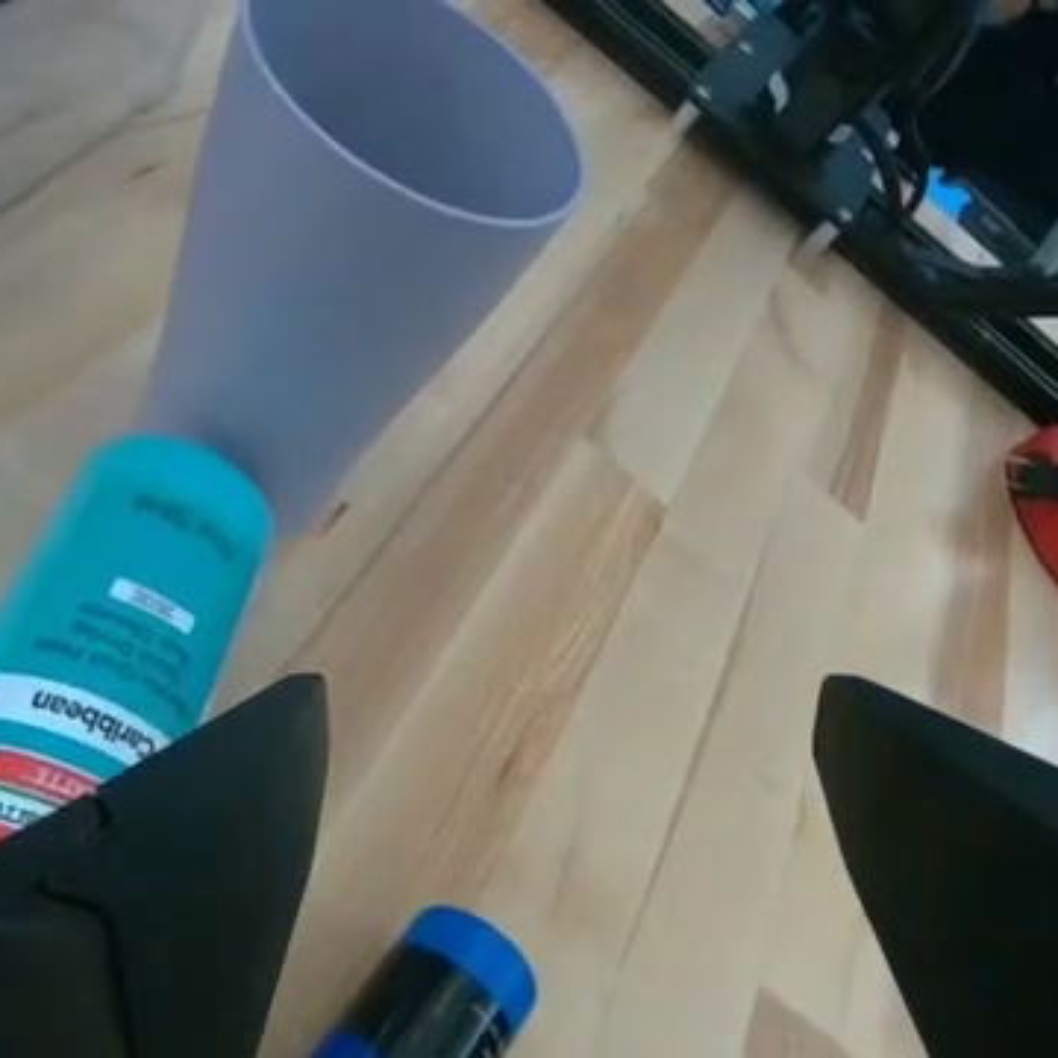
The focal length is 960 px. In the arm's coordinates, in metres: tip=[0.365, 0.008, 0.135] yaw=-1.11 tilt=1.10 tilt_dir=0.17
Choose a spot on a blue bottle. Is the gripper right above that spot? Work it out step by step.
Blue bottle: pixel (92, 674)
Spot straight below the gripper: (239, 986)
Gap right in the picture ≈ -0.049 m
Gap up in the picture ≈ 0.038 m
Picture right, in the arm's axes = (cos(yaw), sin(yaw)) = (cos(-1.11), sin(-1.11)) = (0.445, -0.896)
Picture up, in the arm's axes = (-sin(yaw), cos(yaw)) = (0.896, 0.445)
Move = gap right × picture right + gap up × picture up = -0.049 × (0.445, -0.896) + 0.038 × (0.896, 0.445) = (0.012, 0.061) m
Goal = tip + move = (0.365, 0.008) + (0.012, 0.061) = (0.377, 0.069) m
Length of the move = √(0.012² + 0.061²) = 0.062 m
Lined up (within 0.02 m)? 0.062 ≥ 0.02, so no
